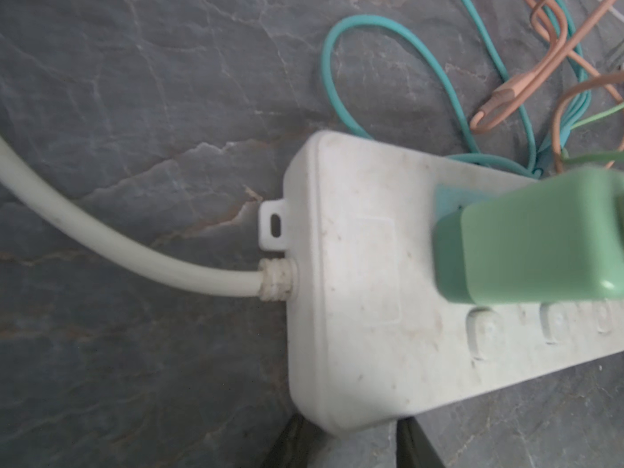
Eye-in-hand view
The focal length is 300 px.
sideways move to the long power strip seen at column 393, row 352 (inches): right 0.5
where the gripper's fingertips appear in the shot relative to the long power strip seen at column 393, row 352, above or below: below
